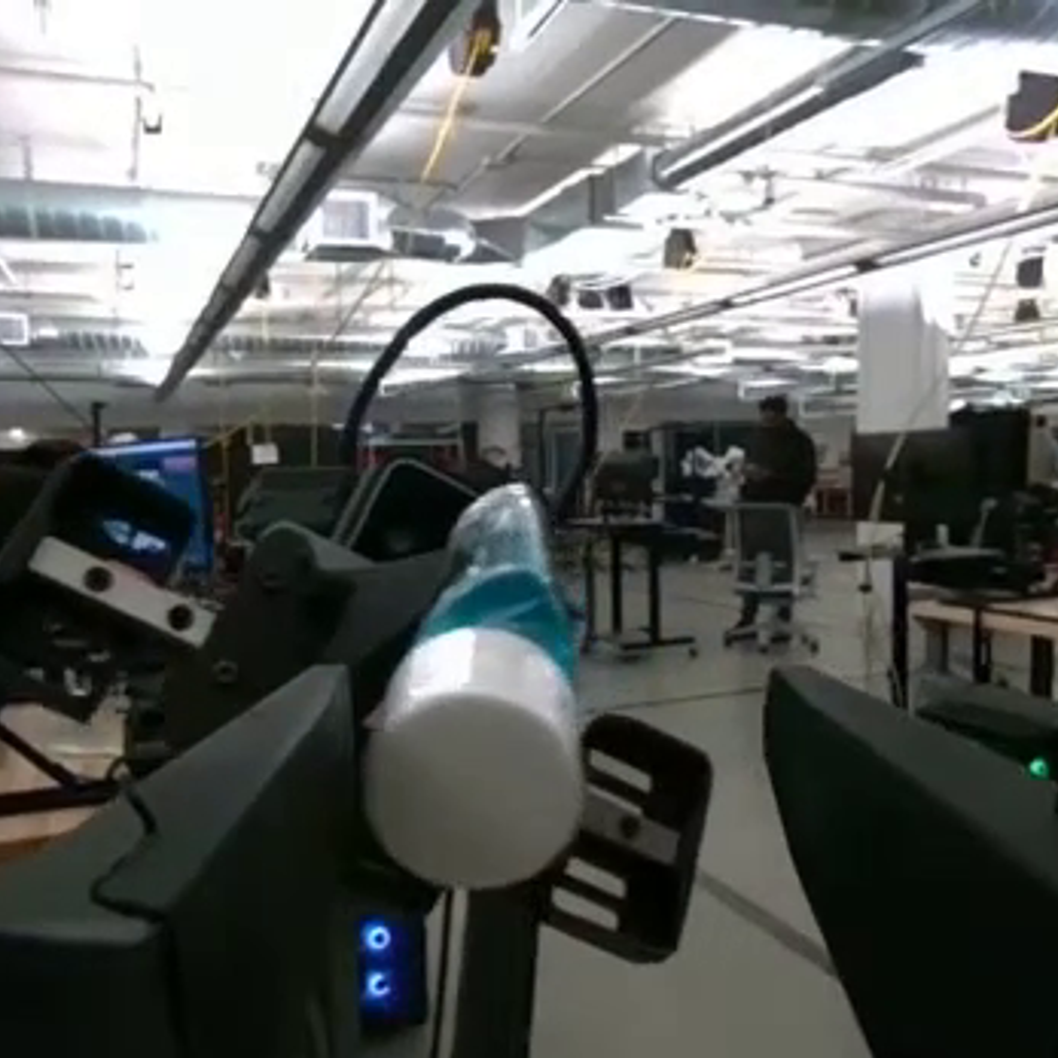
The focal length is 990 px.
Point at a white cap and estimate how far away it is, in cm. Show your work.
Location: (477, 736)
Edge pixels: (474, 629), (474, 885)
Apparent size = 885 - 629 = 256 px
Real size ≈ 2.7 cm
Depth = focal length * real size / apparent size = 990 * 2.7 / 256 = 10.4 cm
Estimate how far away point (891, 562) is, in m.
4.337
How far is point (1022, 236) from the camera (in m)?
4.847
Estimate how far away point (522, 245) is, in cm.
552.7
